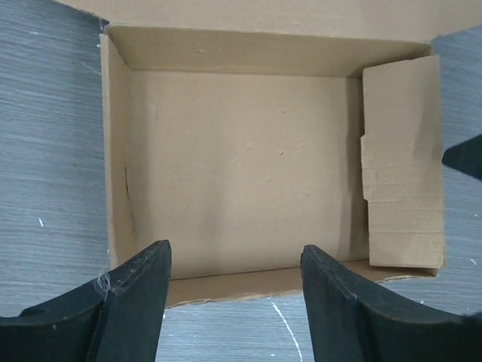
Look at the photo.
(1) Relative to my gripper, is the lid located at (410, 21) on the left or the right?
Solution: right
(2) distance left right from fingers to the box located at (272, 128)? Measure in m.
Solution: 0.033 m right
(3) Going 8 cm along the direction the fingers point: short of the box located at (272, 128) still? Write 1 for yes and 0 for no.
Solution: 1
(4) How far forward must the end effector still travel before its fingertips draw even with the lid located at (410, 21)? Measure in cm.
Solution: 20.4 cm
